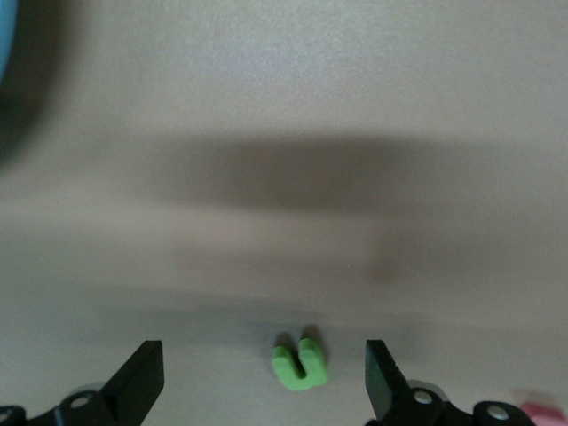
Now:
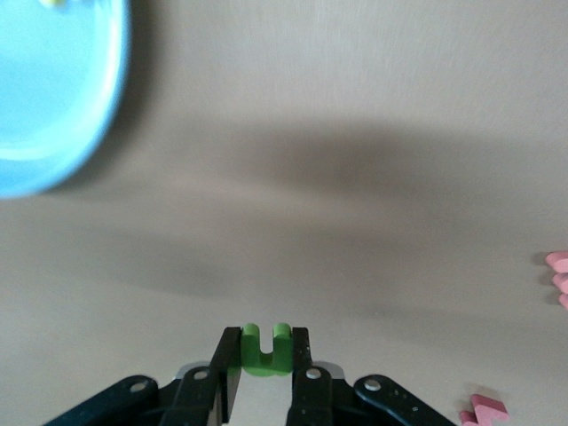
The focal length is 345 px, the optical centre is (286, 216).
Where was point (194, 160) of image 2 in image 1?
[140, 127]
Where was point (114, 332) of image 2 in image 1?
[57, 375]
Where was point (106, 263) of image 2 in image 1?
[35, 283]
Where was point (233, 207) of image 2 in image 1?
[199, 188]
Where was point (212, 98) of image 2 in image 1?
[155, 36]
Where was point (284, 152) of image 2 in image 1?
[260, 104]
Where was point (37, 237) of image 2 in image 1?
out of view
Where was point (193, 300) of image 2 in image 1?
[158, 320]
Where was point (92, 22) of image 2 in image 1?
out of view
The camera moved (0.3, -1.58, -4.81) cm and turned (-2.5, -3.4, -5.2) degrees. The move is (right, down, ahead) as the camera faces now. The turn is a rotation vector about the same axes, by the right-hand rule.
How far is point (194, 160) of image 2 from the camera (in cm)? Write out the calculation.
Same point in image 1: (140, 127)
Lens distortion: small
With the camera's turn undone = (140, 127) rotated by (2.5, 3.4, 5.2) degrees = (171, 101)
Shift in y = 101 - 160 = -59 px
Pixels from centre = 101 - 216 = -115 px
Depth = (focal length * move down - pixels from centre * move ahead) / shift = (345 * (-1.58) - (-115) * (-4.81)) / (-59) = (-545.1 - 553.15) / (-59) = -1098.25 / (-59) = 18.6 cm
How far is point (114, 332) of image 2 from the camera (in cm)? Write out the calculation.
Same point in image 1: (57, 375)
Lens distortion: small
With the camera's turn undone = (57, 375) rotated by (2.5, 3.4, 5.2) degrees = (77, 332)
Shift in x = 77 - 114 = -37 px
Pixels from centre = 77 - 286 = -209 px
Depth = (focal length * move right - pixels from centre * move ahead) / shift = (345 * 0.3 - (-209) * (-4.81)) / (-37) = (103.5 - 1005.29) / (-37) = -901.79 / (-37) = 24.4 cm
